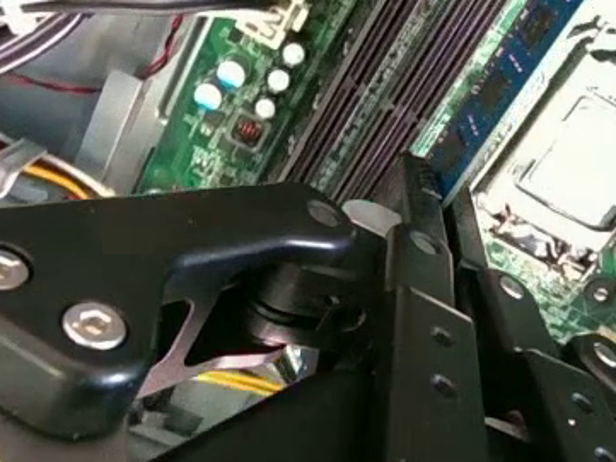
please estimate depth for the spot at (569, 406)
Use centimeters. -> ~9.0 cm
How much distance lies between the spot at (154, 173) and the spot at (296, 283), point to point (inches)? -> ~4.7 in
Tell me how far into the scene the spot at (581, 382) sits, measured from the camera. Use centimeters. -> ~9.9 cm
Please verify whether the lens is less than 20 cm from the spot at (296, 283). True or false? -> true
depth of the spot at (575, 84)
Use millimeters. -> ~189 mm
